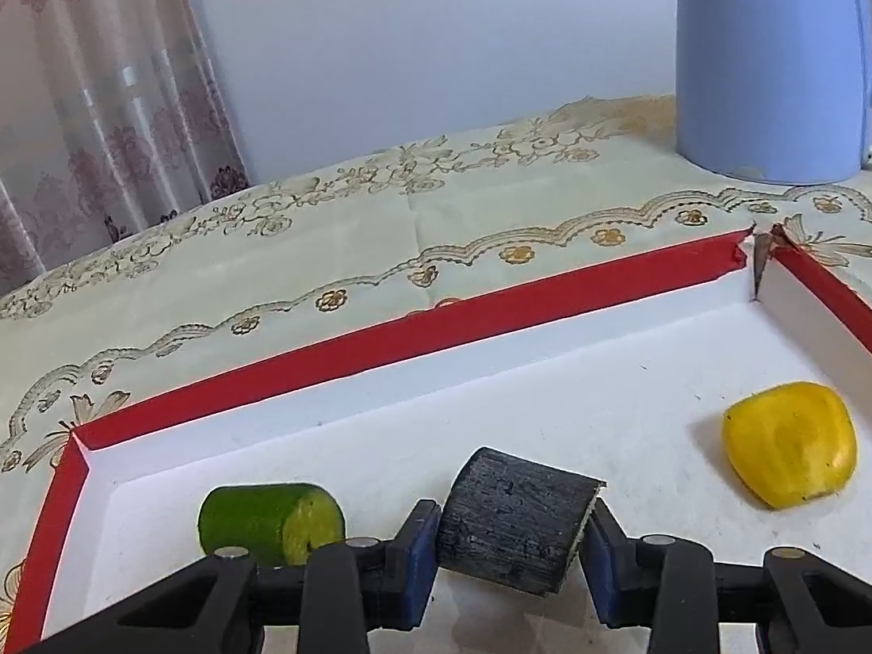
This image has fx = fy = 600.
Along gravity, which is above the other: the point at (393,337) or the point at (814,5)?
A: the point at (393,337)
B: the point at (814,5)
B
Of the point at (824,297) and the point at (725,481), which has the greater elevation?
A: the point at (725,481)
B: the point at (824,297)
B
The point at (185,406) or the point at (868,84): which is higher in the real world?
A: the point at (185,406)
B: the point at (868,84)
B
